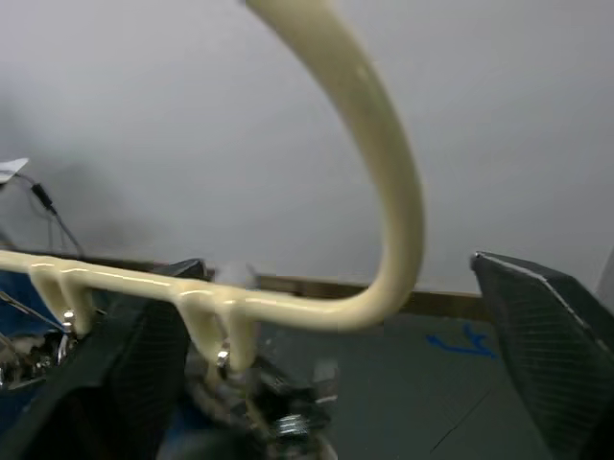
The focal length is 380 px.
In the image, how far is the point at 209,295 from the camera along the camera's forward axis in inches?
3.02

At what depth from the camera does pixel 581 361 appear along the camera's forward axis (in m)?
0.063

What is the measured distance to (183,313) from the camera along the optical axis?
0.078 m

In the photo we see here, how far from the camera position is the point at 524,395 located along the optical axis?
8.0 cm

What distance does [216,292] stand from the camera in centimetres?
7.7

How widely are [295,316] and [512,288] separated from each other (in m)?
0.048

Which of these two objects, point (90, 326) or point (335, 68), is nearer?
point (335, 68)

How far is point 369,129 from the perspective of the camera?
57 mm

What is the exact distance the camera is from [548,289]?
0.071m

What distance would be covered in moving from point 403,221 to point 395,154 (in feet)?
0.039

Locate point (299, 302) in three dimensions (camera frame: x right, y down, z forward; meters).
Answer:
(-0.002, 0.016, 0.076)

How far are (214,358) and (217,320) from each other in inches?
0.52

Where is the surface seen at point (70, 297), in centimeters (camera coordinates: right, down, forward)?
(-5.5, 1.7, 8.6)

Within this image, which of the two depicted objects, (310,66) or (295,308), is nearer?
(310,66)

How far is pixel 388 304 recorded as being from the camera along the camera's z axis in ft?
0.221

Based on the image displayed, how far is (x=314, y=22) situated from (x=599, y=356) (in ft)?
0.226

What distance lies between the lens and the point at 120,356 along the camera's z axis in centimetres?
6.3

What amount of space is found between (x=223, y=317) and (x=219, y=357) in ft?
0.045

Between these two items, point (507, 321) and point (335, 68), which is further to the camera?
point (507, 321)

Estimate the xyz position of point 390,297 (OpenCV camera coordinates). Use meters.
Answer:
(0.015, 0.013, 0.067)
